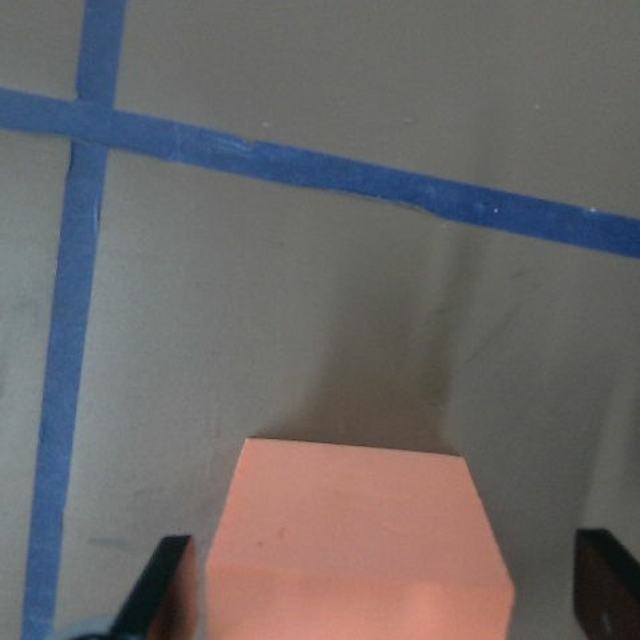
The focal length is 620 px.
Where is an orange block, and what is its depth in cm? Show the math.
Pixel: (346, 542)
Edges: (214, 540), (494, 540)
Apparent size = 494 - 214 = 280 px
Real size ≈ 5.9 cm
Depth = focal length · real size / apparent size = 620 · 5.9 / 280 = 13.1 cm
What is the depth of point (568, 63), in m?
0.150
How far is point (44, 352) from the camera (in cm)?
17.2
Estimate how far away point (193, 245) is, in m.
0.163
